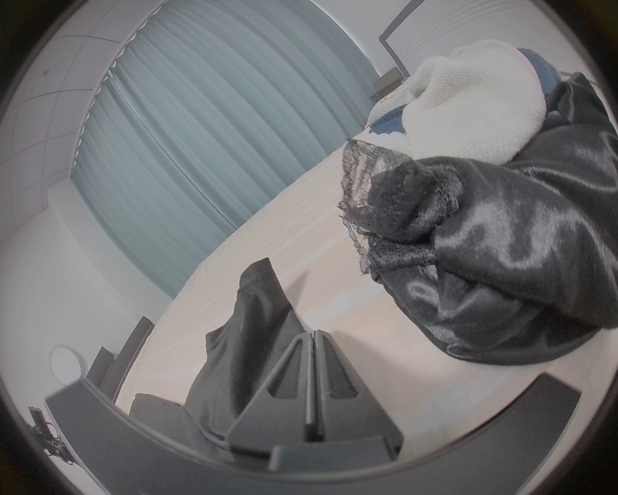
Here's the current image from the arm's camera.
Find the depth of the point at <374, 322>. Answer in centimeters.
8.4

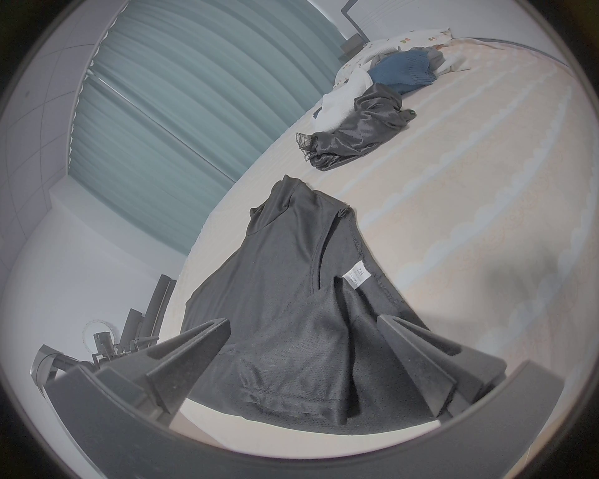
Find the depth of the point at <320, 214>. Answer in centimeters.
22.6

